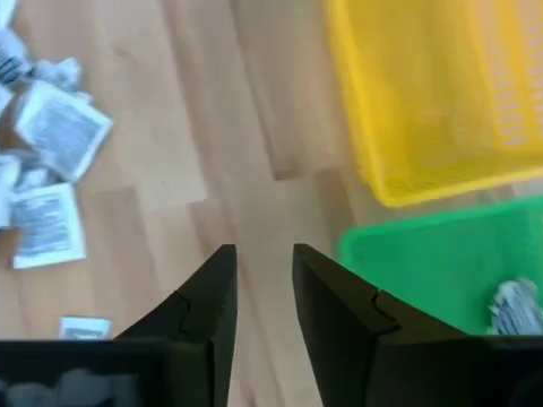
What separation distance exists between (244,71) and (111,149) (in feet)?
0.326

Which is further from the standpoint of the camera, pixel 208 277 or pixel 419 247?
pixel 419 247

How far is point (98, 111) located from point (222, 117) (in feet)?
0.261

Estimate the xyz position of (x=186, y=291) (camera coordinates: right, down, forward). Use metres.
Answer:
(-0.018, 0.018, 0.075)

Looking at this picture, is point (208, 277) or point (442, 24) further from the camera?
point (442, 24)

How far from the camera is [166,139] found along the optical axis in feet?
0.760

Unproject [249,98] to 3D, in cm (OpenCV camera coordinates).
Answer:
(-1.5, -6.7, 23.6)

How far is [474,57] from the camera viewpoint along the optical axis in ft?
0.801

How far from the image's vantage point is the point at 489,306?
242mm

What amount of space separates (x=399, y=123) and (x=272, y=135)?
0.081 meters

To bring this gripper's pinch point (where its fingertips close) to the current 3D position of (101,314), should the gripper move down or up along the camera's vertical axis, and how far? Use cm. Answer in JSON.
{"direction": "down", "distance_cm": 5.3}

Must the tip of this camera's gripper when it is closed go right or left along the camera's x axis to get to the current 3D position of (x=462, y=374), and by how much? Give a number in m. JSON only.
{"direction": "right", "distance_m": 0.021}

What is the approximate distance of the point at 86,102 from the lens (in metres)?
0.217

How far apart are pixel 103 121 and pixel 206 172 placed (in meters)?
0.072

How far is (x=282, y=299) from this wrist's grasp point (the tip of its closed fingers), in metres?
0.133

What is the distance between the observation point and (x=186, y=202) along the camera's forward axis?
0.761 feet

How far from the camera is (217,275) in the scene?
0.273 feet

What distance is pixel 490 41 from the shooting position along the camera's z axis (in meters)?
0.235

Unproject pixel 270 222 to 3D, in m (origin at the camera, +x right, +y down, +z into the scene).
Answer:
(-0.001, 0.012, 0.236)

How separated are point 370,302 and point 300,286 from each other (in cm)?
2.8

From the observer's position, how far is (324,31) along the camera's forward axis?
0.790 feet

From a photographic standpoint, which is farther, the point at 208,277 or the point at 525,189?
the point at 525,189

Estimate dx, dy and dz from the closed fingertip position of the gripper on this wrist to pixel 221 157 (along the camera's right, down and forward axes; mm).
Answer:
(-33, -48, 124)

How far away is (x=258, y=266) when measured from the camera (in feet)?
0.770

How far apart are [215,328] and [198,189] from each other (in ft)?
0.582
